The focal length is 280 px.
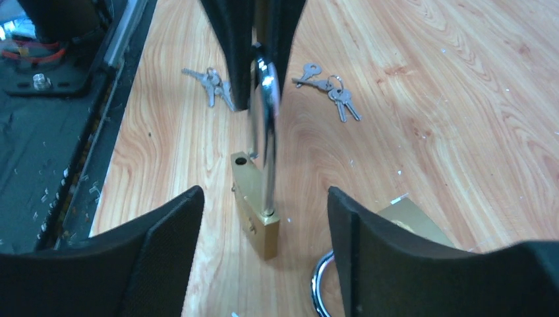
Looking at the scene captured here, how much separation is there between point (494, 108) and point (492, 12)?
21.4 cm

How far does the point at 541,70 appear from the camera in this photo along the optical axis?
0.325 m

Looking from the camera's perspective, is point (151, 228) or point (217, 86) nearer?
point (151, 228)

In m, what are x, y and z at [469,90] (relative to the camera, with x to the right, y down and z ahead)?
(0.205, -0.071, 0.300)

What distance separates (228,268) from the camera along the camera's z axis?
18.4 centimetres

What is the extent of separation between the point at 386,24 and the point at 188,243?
1.237 ft

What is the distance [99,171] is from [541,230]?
35.2 centimetres

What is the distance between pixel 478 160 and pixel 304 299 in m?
0.193

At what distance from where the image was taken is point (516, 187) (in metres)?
0.229

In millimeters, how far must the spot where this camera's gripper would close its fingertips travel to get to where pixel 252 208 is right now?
16

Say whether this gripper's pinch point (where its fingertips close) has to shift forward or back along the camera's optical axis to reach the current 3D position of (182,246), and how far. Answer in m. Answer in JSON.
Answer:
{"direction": "back", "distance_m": 0.035}

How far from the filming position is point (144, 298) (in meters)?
0.082

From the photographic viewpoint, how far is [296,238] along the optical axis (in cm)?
19.7

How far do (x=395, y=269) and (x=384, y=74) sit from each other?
28.7 cm

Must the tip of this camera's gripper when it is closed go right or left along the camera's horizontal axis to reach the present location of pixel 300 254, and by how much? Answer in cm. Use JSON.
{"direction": "right", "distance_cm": 2.2}

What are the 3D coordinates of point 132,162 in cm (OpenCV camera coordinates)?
(-11.7, 0.4, 22.9)

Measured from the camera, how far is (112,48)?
31.3 centimetres

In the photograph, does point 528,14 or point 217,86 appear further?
point 528,14

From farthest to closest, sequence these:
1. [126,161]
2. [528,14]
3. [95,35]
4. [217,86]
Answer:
1. [528,14]
2. [95,35]
3. [217,86]
4. [126,161]

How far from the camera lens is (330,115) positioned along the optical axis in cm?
26.9

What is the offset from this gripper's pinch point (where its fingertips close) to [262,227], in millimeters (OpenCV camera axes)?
(-2, 19, 8)

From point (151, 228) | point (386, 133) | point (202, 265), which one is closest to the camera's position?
point (151, 228)

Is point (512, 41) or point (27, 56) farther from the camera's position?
point (512, 41)

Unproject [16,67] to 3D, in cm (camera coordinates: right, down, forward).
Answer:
(-25.8, -8.8, 27.9)

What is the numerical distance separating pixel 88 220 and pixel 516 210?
1.086 feet

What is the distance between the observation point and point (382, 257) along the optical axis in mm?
71

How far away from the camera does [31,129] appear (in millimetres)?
242
